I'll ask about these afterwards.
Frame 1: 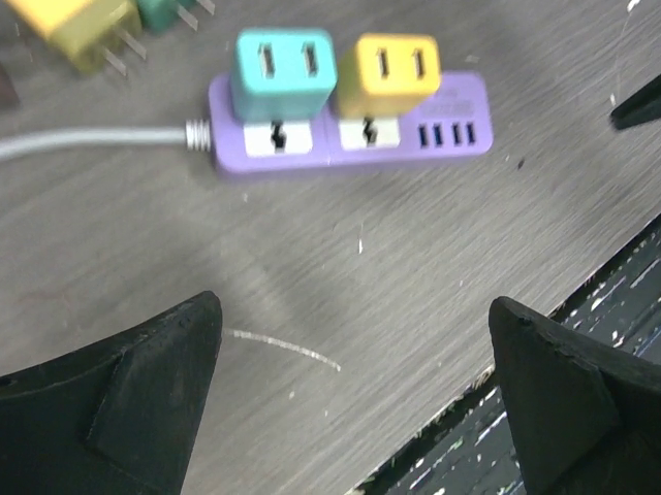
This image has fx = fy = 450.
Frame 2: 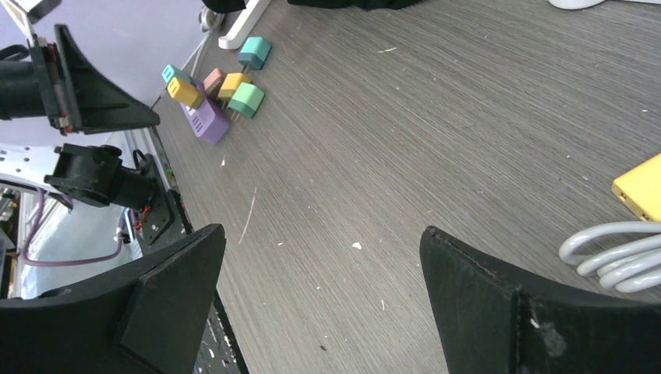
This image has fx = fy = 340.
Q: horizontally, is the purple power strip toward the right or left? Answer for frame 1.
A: Right
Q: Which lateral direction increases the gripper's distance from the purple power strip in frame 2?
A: Right
